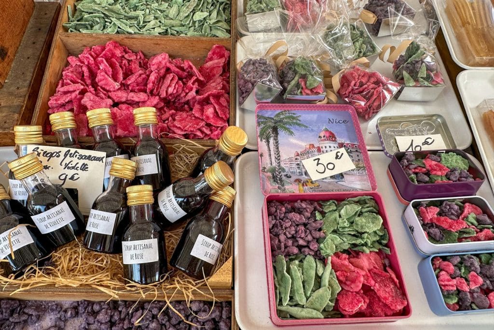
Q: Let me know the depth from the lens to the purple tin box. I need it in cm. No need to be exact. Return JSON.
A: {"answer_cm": 56}
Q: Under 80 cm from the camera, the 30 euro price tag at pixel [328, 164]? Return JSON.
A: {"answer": true}
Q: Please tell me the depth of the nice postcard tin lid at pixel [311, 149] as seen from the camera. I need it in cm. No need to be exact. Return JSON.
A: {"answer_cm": 62}
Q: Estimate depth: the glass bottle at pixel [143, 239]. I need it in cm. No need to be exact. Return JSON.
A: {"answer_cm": 46}
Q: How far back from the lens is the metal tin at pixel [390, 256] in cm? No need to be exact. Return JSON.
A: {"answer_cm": 52}
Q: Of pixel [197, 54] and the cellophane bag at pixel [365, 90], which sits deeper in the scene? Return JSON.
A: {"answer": "pixel [197, 54]"}
